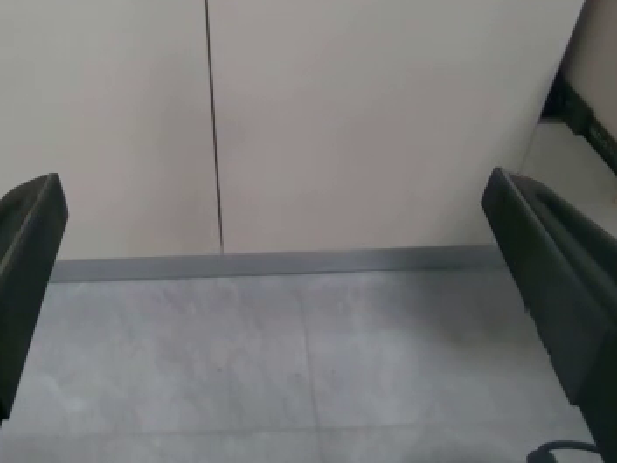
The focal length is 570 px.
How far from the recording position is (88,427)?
0.768 metres

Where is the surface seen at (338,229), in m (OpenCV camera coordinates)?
(0.040, -0.003, 0.856)

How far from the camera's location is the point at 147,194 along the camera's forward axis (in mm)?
759

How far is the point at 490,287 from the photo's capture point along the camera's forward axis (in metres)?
1.004

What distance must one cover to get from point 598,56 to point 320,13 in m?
0.309

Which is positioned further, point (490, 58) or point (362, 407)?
point (362, 407)

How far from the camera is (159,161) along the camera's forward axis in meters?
0.719

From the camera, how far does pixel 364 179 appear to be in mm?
789

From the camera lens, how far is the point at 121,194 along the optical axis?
2.468 ft

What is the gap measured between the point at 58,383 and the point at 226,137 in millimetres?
449

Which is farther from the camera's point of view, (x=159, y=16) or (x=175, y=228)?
(x=175, y=228)

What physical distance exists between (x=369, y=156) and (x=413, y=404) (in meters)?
0.359

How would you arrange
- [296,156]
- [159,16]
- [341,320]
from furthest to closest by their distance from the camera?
[341,320] > [296,156] > [159,16]

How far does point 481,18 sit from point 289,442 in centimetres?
58.0

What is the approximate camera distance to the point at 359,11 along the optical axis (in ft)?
2.009

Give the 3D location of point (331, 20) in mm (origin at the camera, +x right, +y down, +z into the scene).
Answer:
(22, -228, 616)

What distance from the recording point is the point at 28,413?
771 millimetres

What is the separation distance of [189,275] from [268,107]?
40.1cm

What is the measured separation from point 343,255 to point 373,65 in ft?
1.317

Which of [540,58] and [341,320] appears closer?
[540,58]

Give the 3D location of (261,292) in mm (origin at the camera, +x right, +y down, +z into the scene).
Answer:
(-84, 104, 971)

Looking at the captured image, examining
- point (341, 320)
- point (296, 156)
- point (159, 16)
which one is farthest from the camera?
point (341, 320)

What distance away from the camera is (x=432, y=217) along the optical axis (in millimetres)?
862
